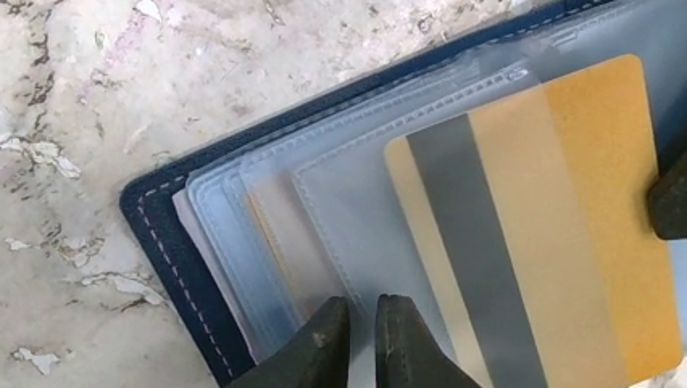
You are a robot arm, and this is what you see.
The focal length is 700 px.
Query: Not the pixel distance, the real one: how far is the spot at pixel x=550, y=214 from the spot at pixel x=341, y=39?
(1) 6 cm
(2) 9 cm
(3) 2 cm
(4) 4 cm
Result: (1) 6 cm
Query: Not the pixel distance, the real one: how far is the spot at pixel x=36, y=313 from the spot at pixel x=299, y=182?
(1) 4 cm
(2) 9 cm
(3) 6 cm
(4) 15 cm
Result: (3) 6 cm
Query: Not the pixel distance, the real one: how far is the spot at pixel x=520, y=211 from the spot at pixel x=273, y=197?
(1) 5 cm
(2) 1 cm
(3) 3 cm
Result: (1) 5 cm
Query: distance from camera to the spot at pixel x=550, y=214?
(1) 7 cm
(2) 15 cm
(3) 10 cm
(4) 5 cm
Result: (2) 15 cm
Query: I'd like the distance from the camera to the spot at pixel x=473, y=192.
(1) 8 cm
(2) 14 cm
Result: (2) 14 cm
